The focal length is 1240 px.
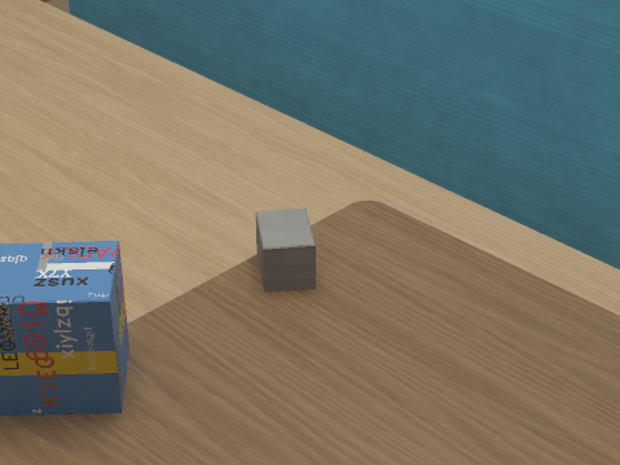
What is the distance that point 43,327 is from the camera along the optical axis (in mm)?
638

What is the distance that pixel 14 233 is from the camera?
829mm

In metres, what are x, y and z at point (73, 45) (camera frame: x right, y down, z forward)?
(-0.213, -0.168, 1.097)

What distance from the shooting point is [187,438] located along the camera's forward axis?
2.150 feet

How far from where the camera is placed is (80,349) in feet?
2.122

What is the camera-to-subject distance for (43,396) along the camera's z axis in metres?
0.663

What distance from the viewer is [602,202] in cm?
115.2

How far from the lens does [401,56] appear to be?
4.157 feet

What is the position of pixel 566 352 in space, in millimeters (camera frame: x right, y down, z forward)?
(146, 69, 720)

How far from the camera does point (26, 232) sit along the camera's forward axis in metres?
0.830
